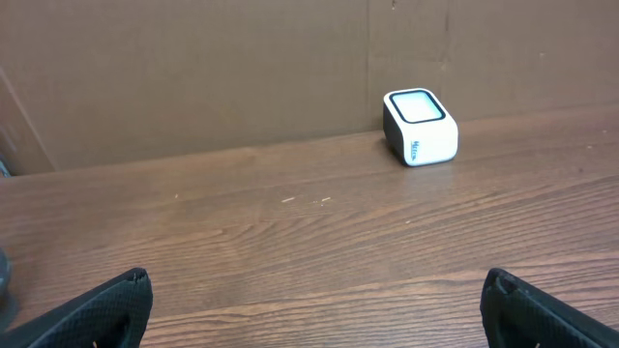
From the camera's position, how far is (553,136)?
0.547 meters

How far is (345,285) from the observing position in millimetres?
309

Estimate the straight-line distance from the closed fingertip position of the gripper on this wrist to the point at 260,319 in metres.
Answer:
0.217

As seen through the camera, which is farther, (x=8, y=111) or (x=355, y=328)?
(x=8, y=111)

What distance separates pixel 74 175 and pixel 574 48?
3.224 feet

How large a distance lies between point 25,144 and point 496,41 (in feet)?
3.121

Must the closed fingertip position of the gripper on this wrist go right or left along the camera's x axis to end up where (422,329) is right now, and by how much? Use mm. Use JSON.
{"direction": "right", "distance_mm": 94}

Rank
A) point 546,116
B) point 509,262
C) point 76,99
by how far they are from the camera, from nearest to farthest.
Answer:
point 509,262
point 76,99
point 546,116

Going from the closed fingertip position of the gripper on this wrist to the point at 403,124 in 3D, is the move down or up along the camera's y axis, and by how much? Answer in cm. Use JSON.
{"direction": "up", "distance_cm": 11.3}

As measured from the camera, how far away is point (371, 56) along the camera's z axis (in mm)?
581

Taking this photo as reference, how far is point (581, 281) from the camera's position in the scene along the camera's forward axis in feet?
0.942

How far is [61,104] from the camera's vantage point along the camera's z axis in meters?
0.596

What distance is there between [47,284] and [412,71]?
25.03 inches

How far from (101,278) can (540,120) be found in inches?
30.33

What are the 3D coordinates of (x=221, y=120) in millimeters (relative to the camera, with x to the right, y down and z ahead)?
(-180, -109, 625)

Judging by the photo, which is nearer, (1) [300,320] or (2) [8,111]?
(1) [300,320]

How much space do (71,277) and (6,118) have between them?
1.544 ft

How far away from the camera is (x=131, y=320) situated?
0.080 meters

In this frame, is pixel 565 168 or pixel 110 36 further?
pixel 110 36

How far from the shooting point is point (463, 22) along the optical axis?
1.849 ft

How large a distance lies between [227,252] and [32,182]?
475 mm

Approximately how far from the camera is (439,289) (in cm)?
29.5

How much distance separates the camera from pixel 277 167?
538 mm

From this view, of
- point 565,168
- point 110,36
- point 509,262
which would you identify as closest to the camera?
point 509,262

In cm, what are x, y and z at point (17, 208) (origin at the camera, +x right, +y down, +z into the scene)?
(-47.0, 5.3, 49.8)

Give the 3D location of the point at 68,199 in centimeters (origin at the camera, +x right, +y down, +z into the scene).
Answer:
(-39.8, 4.0, 50.8)

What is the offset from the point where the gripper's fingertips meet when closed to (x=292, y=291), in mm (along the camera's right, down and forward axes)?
(-18, 81, 214)
